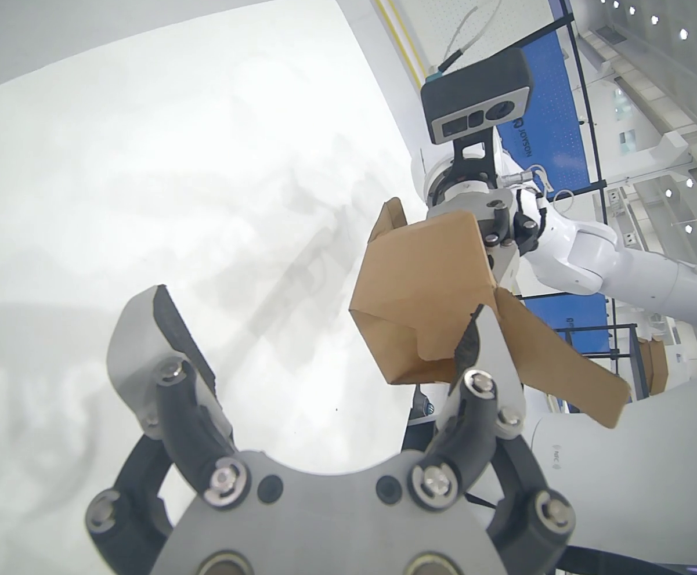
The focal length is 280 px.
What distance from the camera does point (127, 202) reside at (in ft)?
0.644

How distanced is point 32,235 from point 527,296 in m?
4.247

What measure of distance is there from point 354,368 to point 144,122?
0.350 metres

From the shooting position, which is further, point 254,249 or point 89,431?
point 254,249

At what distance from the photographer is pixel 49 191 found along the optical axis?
0.159 m

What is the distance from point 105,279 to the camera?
17.8 cm

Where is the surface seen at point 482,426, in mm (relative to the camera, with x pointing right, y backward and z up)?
(36, -74, -37)

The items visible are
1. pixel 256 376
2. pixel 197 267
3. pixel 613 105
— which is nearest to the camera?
pixel 197 267

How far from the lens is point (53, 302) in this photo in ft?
0.504

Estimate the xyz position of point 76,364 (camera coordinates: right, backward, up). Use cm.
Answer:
(-17.2, -15.8, -4.8)

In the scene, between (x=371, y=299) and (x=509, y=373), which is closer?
(x=509, y=373)

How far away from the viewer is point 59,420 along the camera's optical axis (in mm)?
145

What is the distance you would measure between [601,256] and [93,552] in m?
0.639

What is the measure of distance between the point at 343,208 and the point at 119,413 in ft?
1.147

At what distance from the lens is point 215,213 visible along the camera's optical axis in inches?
9.91

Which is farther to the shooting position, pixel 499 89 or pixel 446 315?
pixel 499 89

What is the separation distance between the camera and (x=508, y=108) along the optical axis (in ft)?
0.609

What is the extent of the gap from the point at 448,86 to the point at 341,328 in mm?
279

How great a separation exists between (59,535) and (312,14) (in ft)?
2.146

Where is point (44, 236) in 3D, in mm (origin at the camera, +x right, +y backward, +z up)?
(-191, -154, 33)

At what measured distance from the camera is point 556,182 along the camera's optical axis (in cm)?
265.8

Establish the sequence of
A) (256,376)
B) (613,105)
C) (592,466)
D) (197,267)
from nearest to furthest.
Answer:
(197,267) → (256,376) → (592,466) → (613,105)

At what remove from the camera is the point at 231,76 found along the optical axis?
11.28 inches
